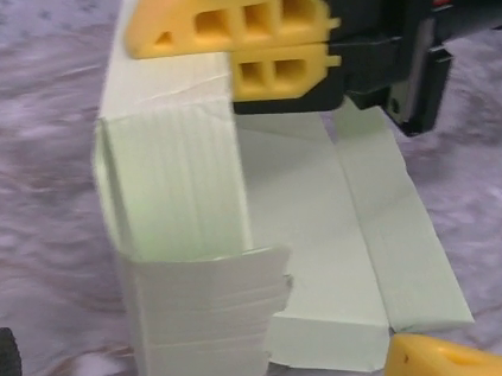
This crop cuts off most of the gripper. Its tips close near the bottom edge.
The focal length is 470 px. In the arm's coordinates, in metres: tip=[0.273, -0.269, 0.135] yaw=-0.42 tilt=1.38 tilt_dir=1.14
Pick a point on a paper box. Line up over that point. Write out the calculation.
Paper box: pixel (185, 185)
Spot straight below the gripper: below the image
Error right in the image ≈ -0.004 m
Error up in the image ≈ 0.043 m
Image right, in the arm's axes = (cos(yaw), sin(yaw)) = (cos(-0.42), sin(-0.42)) = (0.913, -0.408)
Image up, in the arm's axes = (-sin(yaw), cos(yaw)) = (0.408, 0.913)
Move = error right * image right + error up * image up = -0.004 * (0.913, -0.408) + 0.043 * (0.408, 0.913) = (0.014, 0.041) m
Goal = tip + move = (0.273, -0.269) + (0.014, 0.041) = (0.287, -0.228) m
Length of the move = sqrt(0.014^2 + 0.041^2) = 0.043 m
Lined up to begin with (within 0.02 m)? 0.043 >= 0.02, so no
